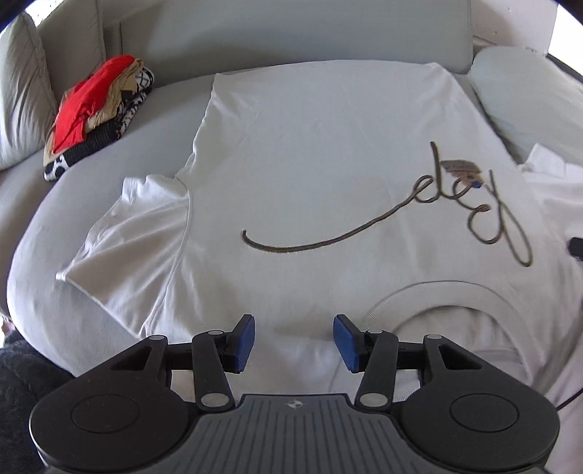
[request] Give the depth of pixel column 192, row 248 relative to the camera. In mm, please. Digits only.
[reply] 206
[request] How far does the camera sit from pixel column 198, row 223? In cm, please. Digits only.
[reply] 22.2
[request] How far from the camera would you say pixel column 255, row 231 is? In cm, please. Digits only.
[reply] 21.7
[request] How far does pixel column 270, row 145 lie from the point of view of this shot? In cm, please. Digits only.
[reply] 29.7
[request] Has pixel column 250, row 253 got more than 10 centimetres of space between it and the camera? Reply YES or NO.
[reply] YES
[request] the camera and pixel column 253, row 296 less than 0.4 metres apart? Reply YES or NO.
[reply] YES
